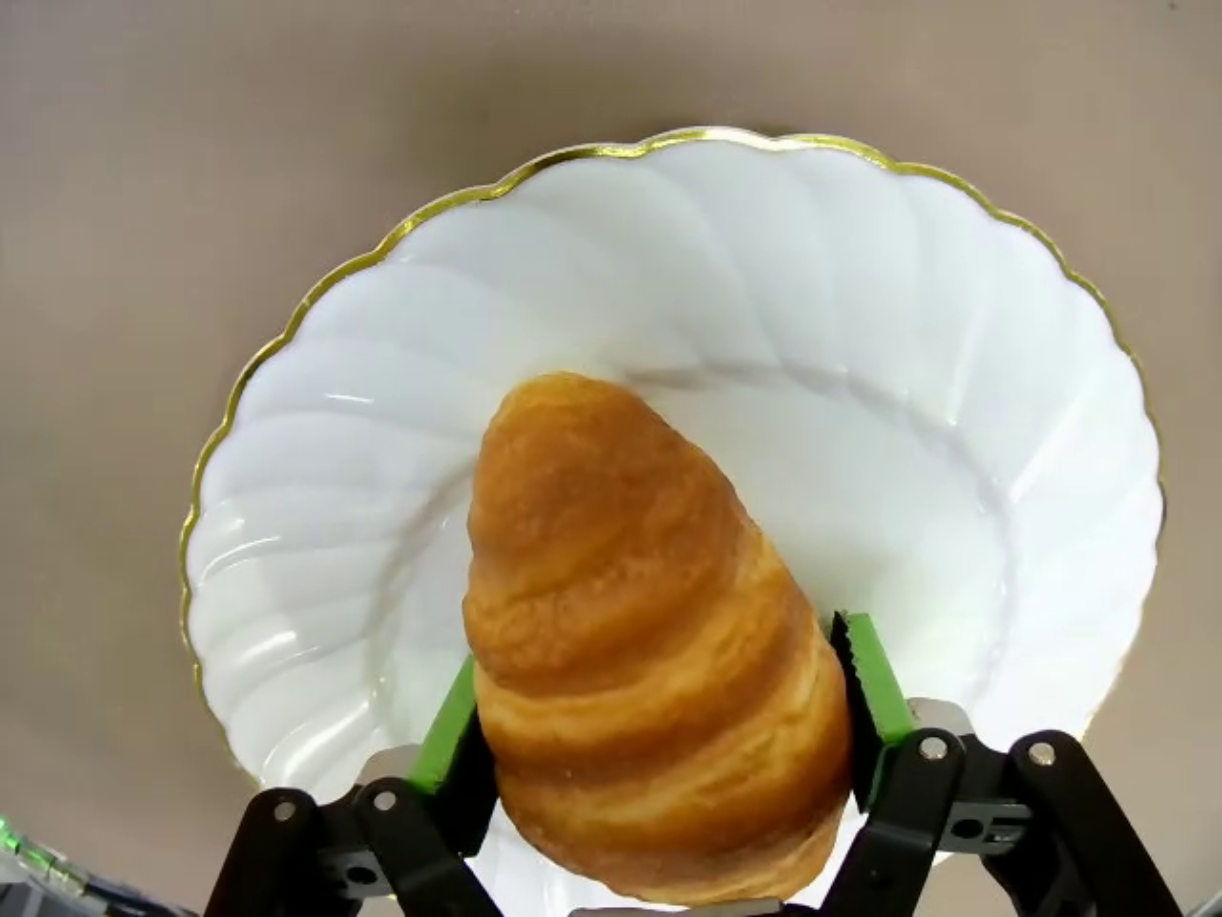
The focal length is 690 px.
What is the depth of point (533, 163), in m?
0.09
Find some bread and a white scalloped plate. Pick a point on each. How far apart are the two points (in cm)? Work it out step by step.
Bread: pixel (659, 679), depth ~ 9.8 cm
White scalloped plate: pixel (909, 390), depth ~ 11.1 cm
Gap across the image ~ 6.2 cm
Depth gap = 11.1 - 9.8 = 1.3 cm
Distance = sqrt(gap across the image**2 + depth gap**2) = sqrt(6.2**2 + 1.3**2) = 6.3 cm
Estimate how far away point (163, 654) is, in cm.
14.3
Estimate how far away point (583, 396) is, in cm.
9.6
